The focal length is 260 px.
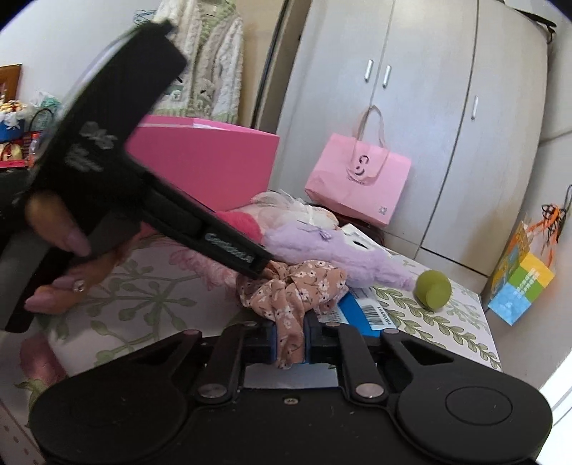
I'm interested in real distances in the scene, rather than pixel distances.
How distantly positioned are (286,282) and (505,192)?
105.4 cm

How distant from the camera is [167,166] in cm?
22.0

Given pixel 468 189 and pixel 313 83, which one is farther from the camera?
pixel 313 83

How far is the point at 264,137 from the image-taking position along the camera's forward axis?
1.135 feet

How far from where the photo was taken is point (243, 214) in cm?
25.4

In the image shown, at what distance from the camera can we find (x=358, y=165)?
0.864 metres

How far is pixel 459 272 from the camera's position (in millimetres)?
925

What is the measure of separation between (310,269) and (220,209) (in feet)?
0.735

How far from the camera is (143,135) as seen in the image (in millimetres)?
180

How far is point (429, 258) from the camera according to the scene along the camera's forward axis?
96.1 centimetres

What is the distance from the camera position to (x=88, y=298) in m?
0.143

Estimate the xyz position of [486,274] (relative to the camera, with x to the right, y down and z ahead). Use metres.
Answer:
(0.806, 0.084, 0.875)

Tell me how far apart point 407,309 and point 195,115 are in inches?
43.73

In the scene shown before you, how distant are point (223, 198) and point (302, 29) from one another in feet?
4.331

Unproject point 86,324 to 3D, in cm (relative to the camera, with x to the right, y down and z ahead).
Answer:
(-12.6, 4.4, 12.5)

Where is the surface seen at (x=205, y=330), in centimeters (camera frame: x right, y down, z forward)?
(-5.3, 4.8, 15.9)

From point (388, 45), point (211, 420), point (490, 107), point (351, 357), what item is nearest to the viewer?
point (211, 420)

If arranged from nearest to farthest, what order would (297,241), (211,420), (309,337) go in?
(211,420)
(309,337)
(297,241)

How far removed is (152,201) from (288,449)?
112 mm

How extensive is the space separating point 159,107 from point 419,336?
110.3 cm

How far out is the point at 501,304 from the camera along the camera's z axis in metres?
0.535

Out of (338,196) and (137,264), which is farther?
(338,196)

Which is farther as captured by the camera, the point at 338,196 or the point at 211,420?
the point at 338,196
